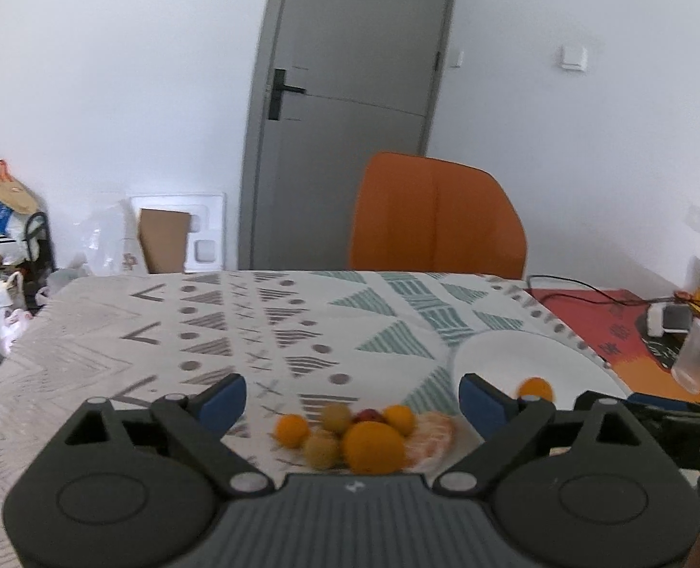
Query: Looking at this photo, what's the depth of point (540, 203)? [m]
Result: 1.042 m.
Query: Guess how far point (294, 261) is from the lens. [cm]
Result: 175.1 cm.
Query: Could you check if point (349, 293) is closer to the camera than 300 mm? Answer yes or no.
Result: No.
